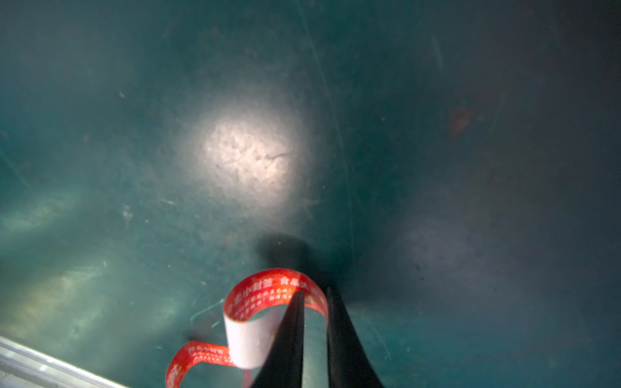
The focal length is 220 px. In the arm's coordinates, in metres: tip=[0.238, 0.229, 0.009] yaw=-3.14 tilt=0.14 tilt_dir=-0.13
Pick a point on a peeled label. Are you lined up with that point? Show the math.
Peeled label: pixel (265, 292)
Spot straight below the gripper: (312, 303)
Gap right in the picture ≈ -0.017 m
Gap up in the picture ≈ 0.015 m
Picture right, in the arm's axes = (cos(yaw), sin(yaw)) = (cos(-3.14), sin(-3.14)) = (-1.000, -0.002)
Picture up, in the arm's axes = (-sin(yaw), cos(yaw)) = (0.002, -1.000)
Move = gap right * picture right + gap up * picture up = -0.017 * (-1.000, -0.002) + 0.015 * (0.002, -1.000) = (0.017, -0.015) m
Target = tip + move = (0.238, 0.229) + (0.017, -0.015) = (0.255, 0.214) m
Distance to move = sqrt(0.017^2 + (-0.015)^2) = 0.023 m
Lined up (within 0.02 m)? 0.023 >= 0.02, so no
